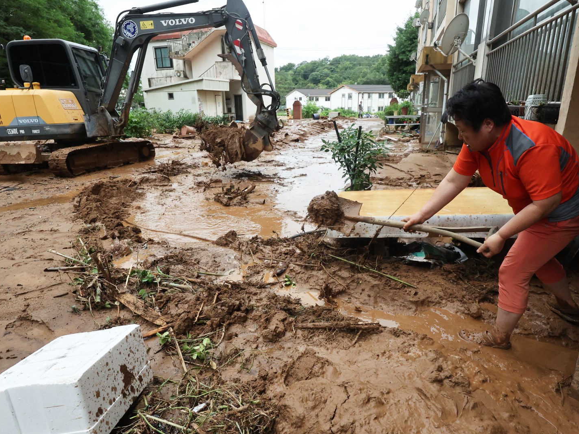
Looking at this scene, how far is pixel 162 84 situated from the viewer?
96.6 ft

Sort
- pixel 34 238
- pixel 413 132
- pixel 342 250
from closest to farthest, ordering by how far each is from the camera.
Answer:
pixel 342 250 → pixel 34 238 → pixel 413 132

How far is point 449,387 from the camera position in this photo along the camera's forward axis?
2.18 meters

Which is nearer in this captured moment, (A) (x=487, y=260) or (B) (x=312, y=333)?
(B) (x=312, y=333)

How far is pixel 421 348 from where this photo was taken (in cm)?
268

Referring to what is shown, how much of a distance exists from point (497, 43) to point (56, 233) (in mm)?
8711

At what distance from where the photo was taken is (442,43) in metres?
8.41

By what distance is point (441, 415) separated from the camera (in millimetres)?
1964

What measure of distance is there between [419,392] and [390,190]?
11.5 feet

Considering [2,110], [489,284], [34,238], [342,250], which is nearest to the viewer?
[489,284]

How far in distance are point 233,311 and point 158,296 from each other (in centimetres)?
81

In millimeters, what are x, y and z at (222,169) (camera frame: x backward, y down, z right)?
(-9691, -1143, -1635)

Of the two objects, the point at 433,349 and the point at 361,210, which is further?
the point at 361,210

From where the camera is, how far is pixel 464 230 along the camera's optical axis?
371cm

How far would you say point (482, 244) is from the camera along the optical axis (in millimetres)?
2332

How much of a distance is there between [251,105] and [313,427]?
34.9m

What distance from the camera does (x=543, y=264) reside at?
97.4 inches

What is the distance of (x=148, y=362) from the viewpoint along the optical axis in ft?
8.14

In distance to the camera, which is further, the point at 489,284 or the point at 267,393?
the point at 489,284

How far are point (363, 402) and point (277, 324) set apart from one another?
1.15m

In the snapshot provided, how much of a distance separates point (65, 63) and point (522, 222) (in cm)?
1048

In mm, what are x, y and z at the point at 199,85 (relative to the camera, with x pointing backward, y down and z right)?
(-25623, -8383, -5750)

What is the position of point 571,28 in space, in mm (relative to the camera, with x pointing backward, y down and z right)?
(-4383, -2080, 3142)
